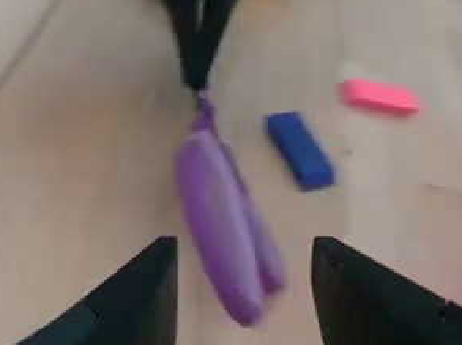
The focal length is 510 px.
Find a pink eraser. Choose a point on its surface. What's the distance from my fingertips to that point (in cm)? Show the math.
Where the fingertips would meet: pixel (243, 256), depth ≈ 10.9 cm
Pink eraser: pixel (372, 95), depth ≈ 32.4 cm
Ahead = object depth − fingertip depth = 32.4 − 10.9 = 21.5 cm
Right of the fingertips ≈ 10.3 cm
Down from the fingertips ≈ -6.6 cm
Distance = √(ahead² + right² + down²) = √(21.5² + 10.3² + (-6.6)²) = 24.7 cm
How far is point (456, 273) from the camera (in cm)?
25.1
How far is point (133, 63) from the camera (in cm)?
29.7
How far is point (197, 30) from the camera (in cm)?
24.9
